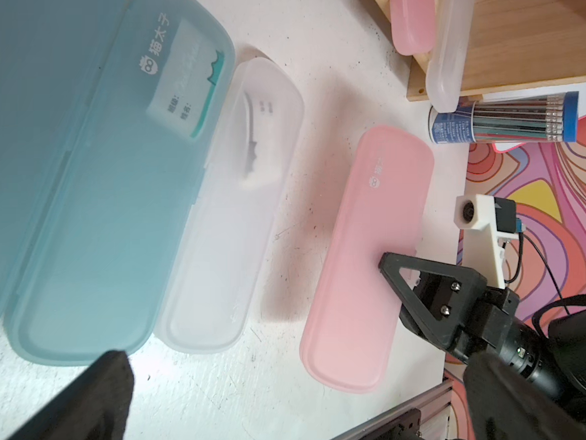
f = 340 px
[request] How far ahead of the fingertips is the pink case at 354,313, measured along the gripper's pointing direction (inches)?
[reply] Estimated 5.7in.
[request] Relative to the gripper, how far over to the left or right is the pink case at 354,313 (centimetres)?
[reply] Roughly 3.9cm right for the pink case at 354,313.
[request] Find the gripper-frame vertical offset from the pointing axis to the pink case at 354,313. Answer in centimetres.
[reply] You'd move 13.4cm down.
